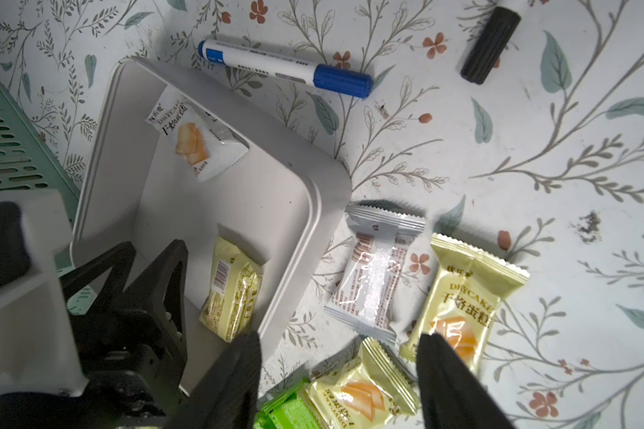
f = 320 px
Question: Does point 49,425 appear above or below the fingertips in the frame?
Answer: Below

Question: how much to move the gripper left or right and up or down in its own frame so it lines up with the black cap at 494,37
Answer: Right by 8.2 centimeters / up by 6.8 centimeters

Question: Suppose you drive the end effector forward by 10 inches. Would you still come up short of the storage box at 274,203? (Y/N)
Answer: N

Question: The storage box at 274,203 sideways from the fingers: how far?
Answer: Left by 5.5 centimeters

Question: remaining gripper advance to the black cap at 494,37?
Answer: 12.5 centimeters

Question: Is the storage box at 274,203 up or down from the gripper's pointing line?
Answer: Down

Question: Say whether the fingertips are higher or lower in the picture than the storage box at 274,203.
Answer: Lower

